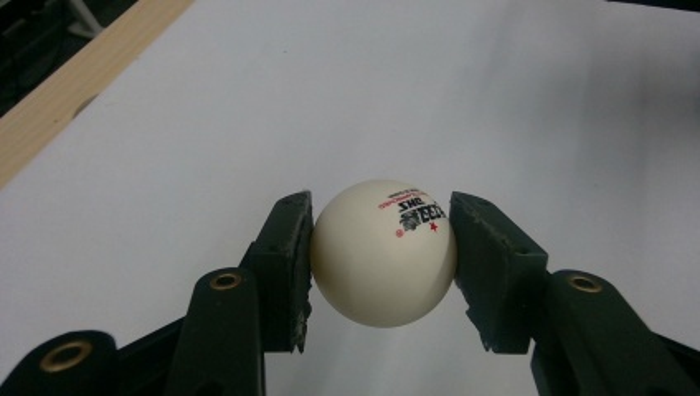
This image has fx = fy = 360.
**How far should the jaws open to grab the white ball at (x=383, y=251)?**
3.3 centimetres

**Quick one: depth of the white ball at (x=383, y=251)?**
7.2 centimetres

